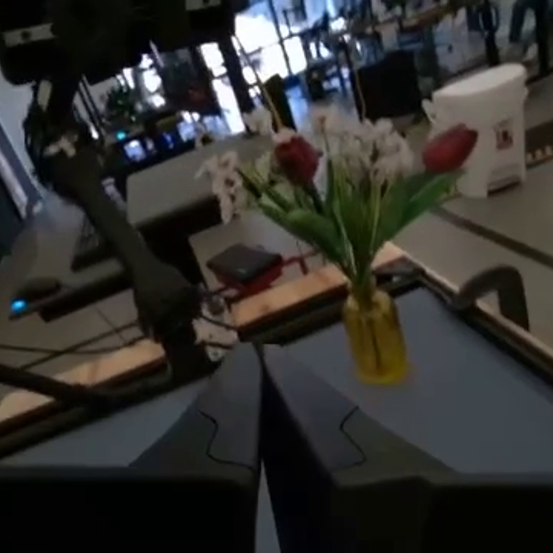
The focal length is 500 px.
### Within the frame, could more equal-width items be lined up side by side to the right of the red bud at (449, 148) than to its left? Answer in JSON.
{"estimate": "no"}

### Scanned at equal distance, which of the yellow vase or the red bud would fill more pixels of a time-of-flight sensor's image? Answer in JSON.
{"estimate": "the yellow vase"}

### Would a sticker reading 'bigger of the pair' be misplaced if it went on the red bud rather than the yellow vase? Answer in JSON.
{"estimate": "yes"}

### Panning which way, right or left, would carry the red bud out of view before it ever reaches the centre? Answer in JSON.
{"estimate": "left"}

